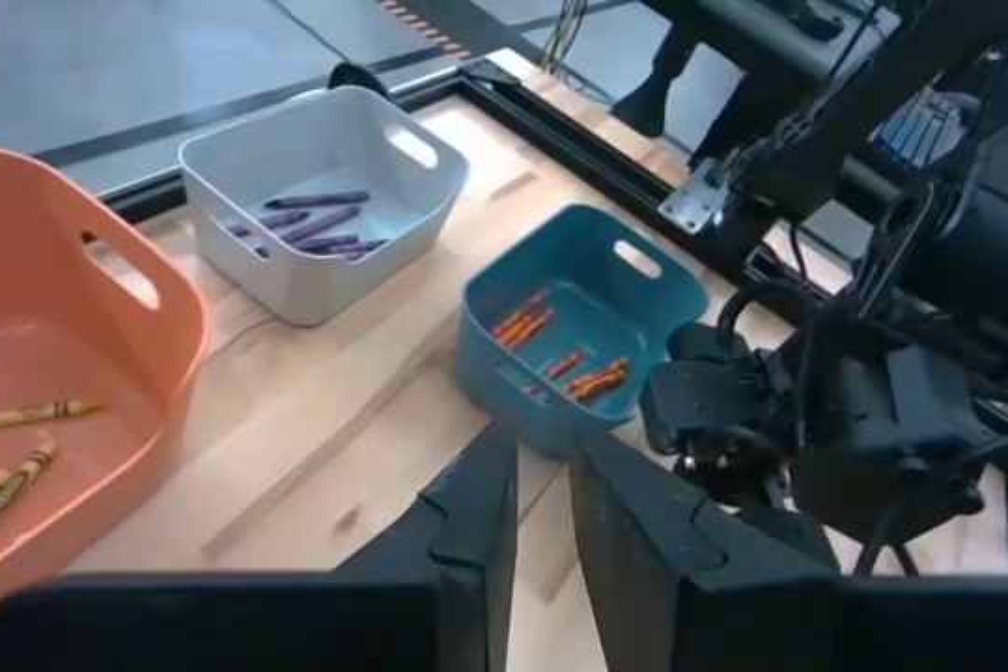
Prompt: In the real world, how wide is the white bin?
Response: 22.0 cm

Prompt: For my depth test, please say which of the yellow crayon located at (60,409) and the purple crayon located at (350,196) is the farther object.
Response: The purple crayon

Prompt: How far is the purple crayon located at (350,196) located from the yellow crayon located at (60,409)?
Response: 28.5 cm

